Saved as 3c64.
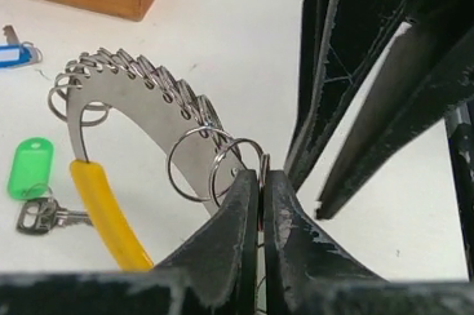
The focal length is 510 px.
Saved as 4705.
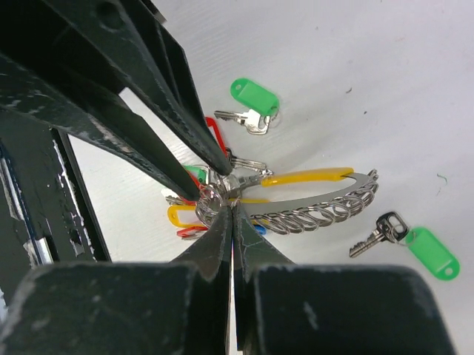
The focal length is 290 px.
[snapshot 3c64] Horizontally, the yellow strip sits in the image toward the left.
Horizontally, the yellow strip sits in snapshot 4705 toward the right.
